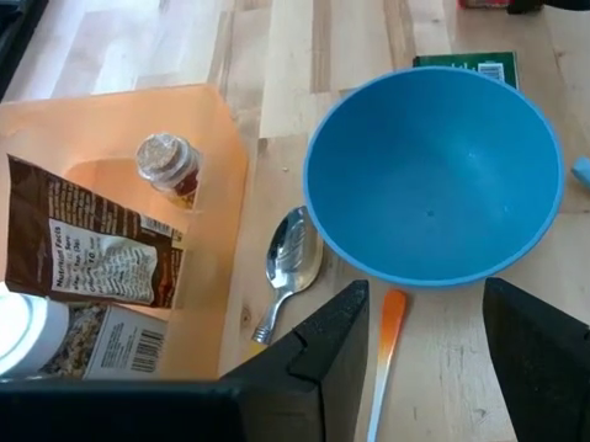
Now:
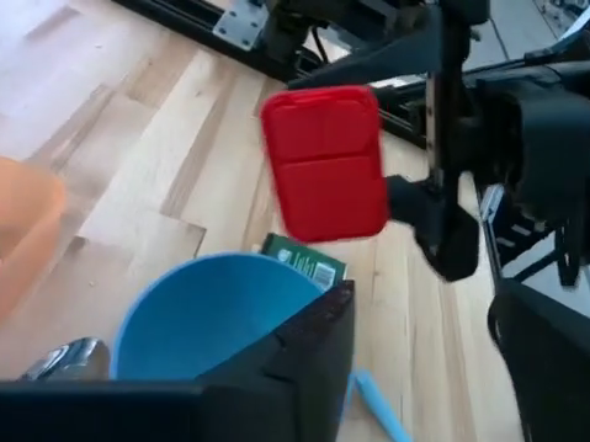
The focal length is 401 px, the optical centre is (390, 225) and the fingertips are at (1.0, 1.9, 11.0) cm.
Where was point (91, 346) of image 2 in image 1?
[300, 212]
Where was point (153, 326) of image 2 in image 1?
[335, 178]
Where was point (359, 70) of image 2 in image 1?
out of view
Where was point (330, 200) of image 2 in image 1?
out of view
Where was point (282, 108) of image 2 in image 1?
out of view
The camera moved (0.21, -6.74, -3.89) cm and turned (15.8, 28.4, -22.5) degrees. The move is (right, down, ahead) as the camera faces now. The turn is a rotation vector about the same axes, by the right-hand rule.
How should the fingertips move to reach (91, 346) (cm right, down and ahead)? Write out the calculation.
In image 1: (300, 212)
Lens distortion: small
Without the rotation = (300, 212) rotated by (-15.8, -28.4, 22.5) degrees = (33, 244)
Disparity in y = 244 - 346 = -102 px
Pixels from centre = 244 - 225 = 19 px
Depth = (focal length * move down - pixels from centre * move ahead) / disparity = (401 * (-6.74) - 19 * (-3.89)) / (-102) = (-2702.74 - (-73.91)) / (-102) = -2628.83 / (-102) = 25.8 cm
Right of the camera: about -19.5 cm
Down from the camera: about 7.9 cm
From the fingertips = (right, down, depth) - fingertips = (-19.5, 7.9, 25.8) - (1.0, 1.9, 11.0) = (-20.5, 6.0, 14.8) cm
Is that point where the fingertips would close? no
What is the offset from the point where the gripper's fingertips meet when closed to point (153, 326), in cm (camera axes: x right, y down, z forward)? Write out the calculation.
In image 1: (335, 178)
Lens distortion: small
Without the rotation = (335, 178) rotated by (-15.8, -28.4, 22.5) degrees = (107, 224)
Disparity in y = 224 - 326 = -102 px
Pixels from centre = 224 - 225 = -1 px
Depth = (focal length * move down - pixels from centre * move ahead) / disparity = (401 * (-6.74) - (-1) * (-3.89)) / (-102) = (-2702.74 - 3.89) / (-102) = -2706.63 / (-102) = 26.5 cm
Right of the camera: about -15.9 cm
Down from the camera: about 6.8 cm
From the fingertips = (right, down, depth) - fingertips = (-15.9, 6.8, 26.5) - (1.0, 1.9, 11.0) = (-16.9, 4.9, 15.5) cm
Is that point where the fingertips would close? no
